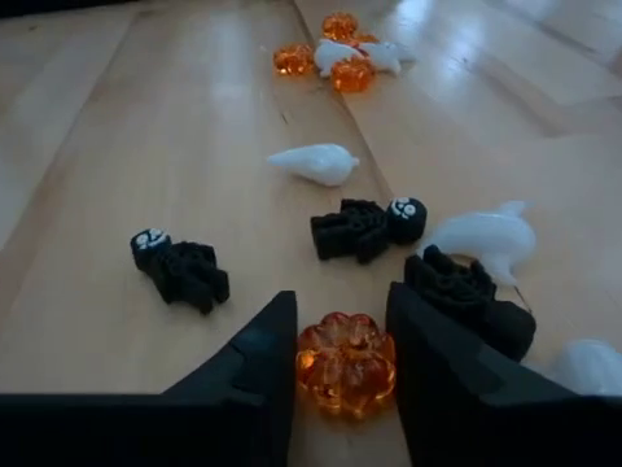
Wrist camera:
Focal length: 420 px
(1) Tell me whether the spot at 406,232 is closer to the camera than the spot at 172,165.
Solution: Yes.
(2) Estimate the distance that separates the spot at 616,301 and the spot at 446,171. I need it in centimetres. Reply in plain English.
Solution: distance from the spot at 616,301 to the spot at 446,171 is roughly 7.6cm
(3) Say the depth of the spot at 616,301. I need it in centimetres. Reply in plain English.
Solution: The spot at 616,301 lies at roughly 12.4cm from the camera.
